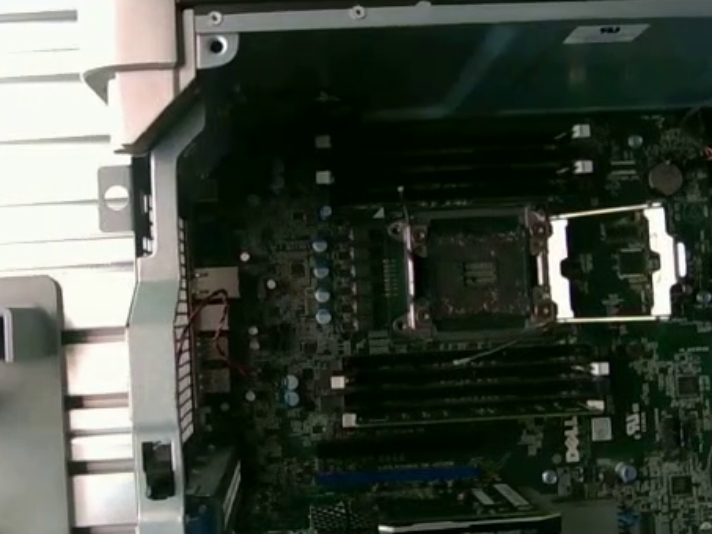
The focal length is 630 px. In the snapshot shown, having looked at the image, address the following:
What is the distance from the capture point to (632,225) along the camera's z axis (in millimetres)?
382

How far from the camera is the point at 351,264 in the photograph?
36.2 cm

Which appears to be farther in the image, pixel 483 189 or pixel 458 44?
pixel 483 189

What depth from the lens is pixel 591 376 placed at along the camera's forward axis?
36.3cm

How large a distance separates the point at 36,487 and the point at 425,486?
0.748 ft

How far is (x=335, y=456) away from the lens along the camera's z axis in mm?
350

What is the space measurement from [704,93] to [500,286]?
6.06 inches

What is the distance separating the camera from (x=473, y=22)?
0.225 m

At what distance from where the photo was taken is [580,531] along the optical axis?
1.190 feet

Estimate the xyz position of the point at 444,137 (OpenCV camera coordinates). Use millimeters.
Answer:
(51, -75, 372)

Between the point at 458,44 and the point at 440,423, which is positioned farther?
the point at 440,423

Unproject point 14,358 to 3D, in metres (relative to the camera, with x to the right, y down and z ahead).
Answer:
(-0.184, 0.050, 0.321)

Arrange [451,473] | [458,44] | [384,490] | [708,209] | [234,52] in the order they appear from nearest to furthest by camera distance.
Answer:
[234,52] < [458,44] < [384,490] < [451,473] < [708,209]

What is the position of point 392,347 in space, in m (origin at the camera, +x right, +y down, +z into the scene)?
(0.020, 0.047, 0.362)

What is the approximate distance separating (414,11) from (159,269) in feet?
0.419

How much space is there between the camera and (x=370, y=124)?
36.6 centimetres

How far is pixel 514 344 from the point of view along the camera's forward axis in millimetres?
368

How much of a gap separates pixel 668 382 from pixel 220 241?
27.6 centimetres

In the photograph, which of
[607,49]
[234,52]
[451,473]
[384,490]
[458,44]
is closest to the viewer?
[234,52]

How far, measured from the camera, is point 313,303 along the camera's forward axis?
1.179ft

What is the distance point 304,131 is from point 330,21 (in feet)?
0.451

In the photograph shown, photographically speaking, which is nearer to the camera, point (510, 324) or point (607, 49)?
point (607, 49)
